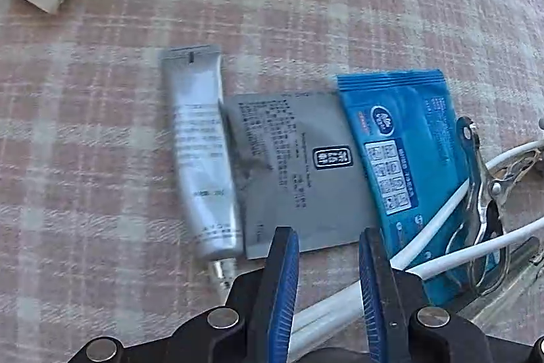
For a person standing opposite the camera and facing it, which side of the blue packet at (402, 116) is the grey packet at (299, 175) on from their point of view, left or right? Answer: right
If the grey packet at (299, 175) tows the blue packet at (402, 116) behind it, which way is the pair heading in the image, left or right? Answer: left
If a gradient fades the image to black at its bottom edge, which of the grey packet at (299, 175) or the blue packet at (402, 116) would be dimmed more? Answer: the grey packet
